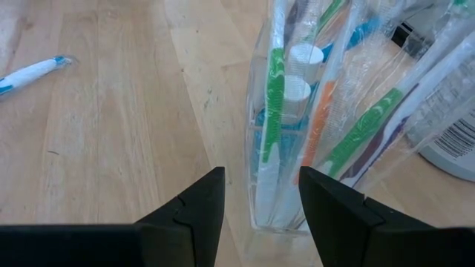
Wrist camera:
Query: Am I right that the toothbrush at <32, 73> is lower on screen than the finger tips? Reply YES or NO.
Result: NO
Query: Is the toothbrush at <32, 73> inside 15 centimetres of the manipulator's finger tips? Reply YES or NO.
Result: NO
